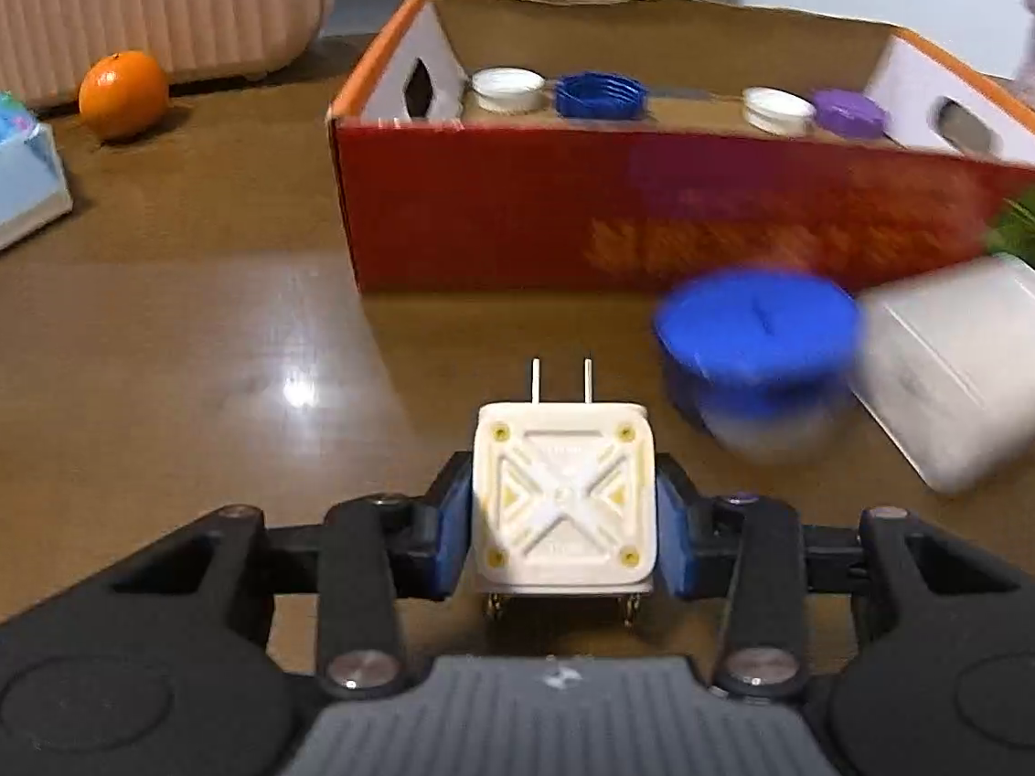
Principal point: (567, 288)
> Report x, y, z in cm for the white plug adapter, relative to the camera, with axes x right, y down, z forward.
(0.0, 3.8, 12.7)
